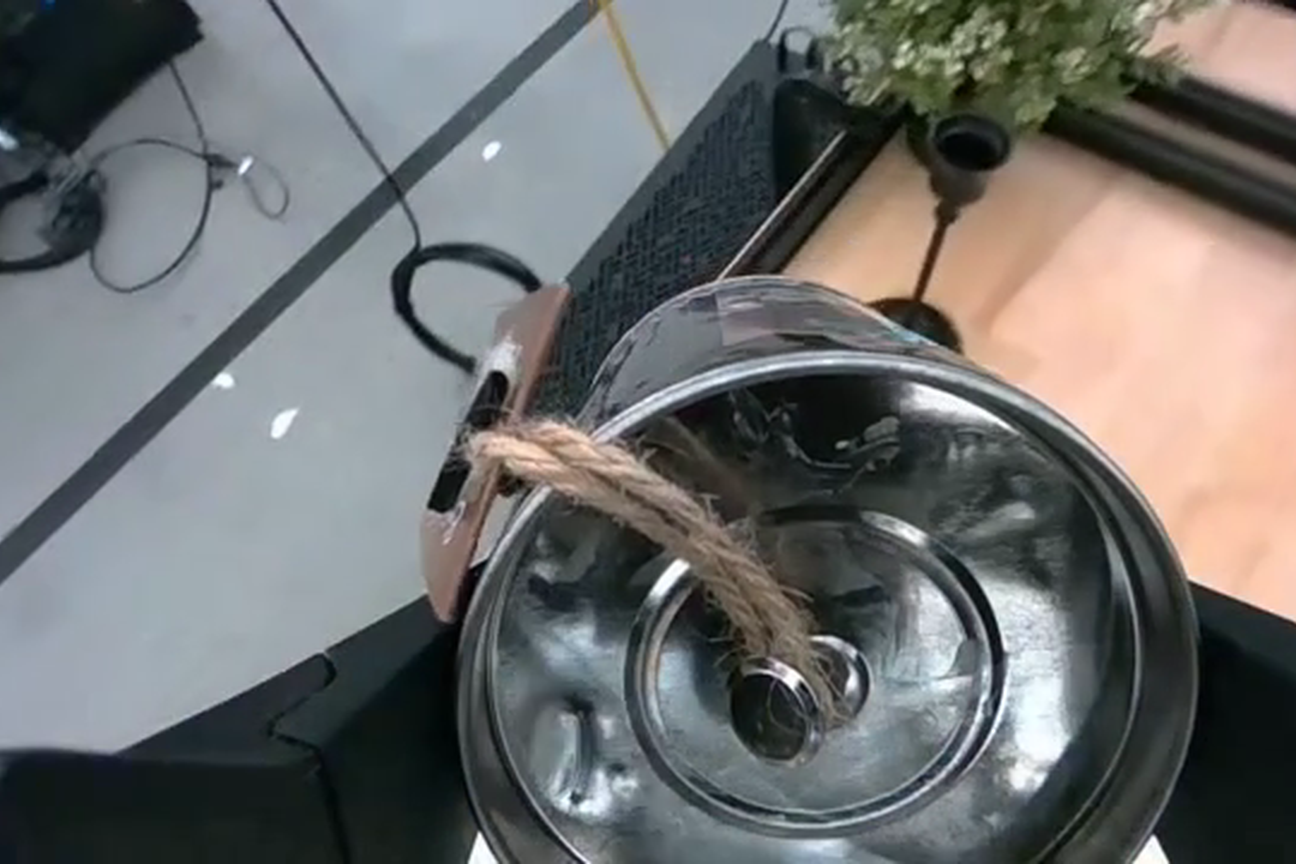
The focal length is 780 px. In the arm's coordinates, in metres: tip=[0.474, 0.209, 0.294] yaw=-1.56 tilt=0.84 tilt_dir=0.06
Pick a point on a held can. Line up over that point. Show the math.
Held can: pixel (826, 639)
Where the gripper would land: (786, 575)
Gap right in the picture ≈ 0.003 m
Gap up in the picture ≈ -0.014 m
Picture right, in the arm's axes = (cos(yaw), sin(yaw)) = (cos(-1.56), sin(-1.56)) = (0.011, -1.000)
Picture up, in the arm's axes = (-sin(yaw), cos(yaw)) = (1.000, 0.011)
Move = gap right · picture right + gap up · picture up = 0.003 · (0.011, -1.000) + (-0.014) · (1.000, 0.011) = (-0.014, -0.003) m
Goal = tip + move = (0.474, 0.209) + (-0.014, -0.003) = (0.460, 0.206) m
Length of the move = √((-0.014)² + (-0.003)²) = 0.014 m
Lined up before the move (within 0.02 m)? 0.014 < 0.02, so yes
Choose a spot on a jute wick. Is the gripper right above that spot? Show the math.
Jute wick: pixel (658, 529)
Where the gripper would land: (786, 575)
Gap right in the picture ≈ -0.013 m
Gap up in the picture ≈ -0.007 m (measured parallel to the ground, though from here the point appears above the landing spot)
Picture right, in the arm's axes = (cos(yaw), sin(yaw)) = (cos(-1.56), sin(-1.56)) = (0.011, -1.000)
Picture up, in the arm's axes = (-sin(yaw), cos(yaw)) = (1.000, 0.011)
Move = gap right · picture right + gap up · picture up = -0.013 · (0.011, -1.000) + (-0.007) · (1.000, 0.011) = (-0.007, 0.013) m
Goal = tip + move = (0.474, 0.209) + (-0.007, 0.013) = (0.467, 0.222) m
Length of the move = √((-0.007)² + 0.013²) = 0.015 m
Lined up (within 0.02 m)? 0.015 < 0.02, so yes
